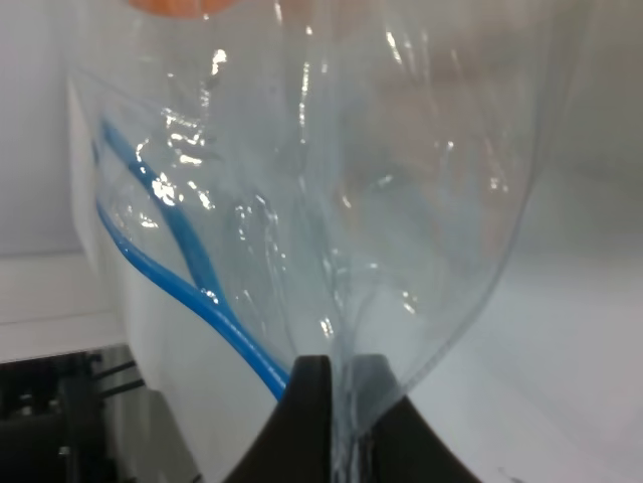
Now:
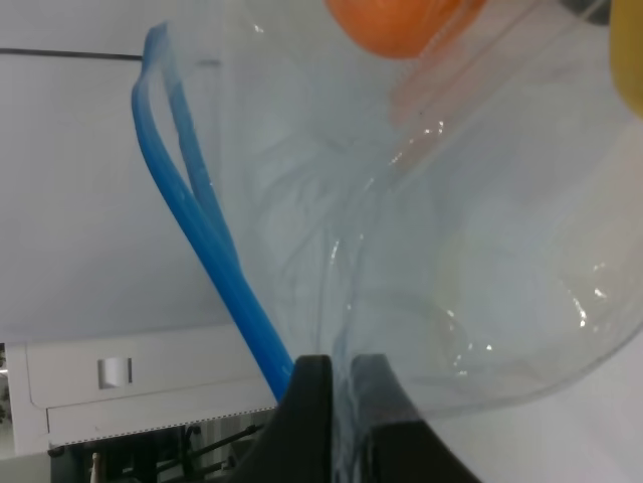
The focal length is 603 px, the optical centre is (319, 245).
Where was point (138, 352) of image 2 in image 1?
out of view
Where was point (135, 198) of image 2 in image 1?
out of view
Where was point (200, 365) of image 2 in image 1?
[57, 297]
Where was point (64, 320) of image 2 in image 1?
out of view
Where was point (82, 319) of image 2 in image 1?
out of view
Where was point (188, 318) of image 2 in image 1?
[37, 246]
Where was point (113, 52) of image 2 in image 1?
out of view
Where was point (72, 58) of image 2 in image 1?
out of view
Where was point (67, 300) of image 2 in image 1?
out of view
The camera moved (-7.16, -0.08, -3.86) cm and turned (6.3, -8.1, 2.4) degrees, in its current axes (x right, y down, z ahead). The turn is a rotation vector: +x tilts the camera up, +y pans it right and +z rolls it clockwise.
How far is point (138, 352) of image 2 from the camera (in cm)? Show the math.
Same point in image 1: out of view, so can't triangulate
Estimated depth ≈ 105.4 cm
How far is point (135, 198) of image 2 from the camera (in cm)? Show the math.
Same point in image 1: out of view, so can't triangulate
Estimated depth ≈ 79.3 cm
